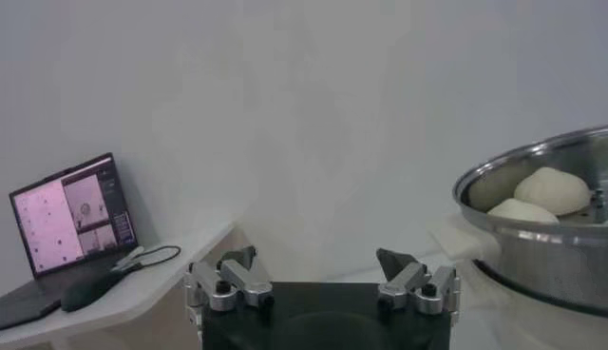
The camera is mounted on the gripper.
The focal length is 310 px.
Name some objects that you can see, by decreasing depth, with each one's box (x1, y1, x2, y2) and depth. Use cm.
1. black laptop: [0, 153, 138, 329]; 79.6 cm
2. white steamed bun: [514, 167, 591, 216]; 37.7 cm
3. white steamed bun: [488, 199, 559, 224]; 33.2 cm
4. metal steamer pot: [453, 126, 608, 317]; 23.4 cm

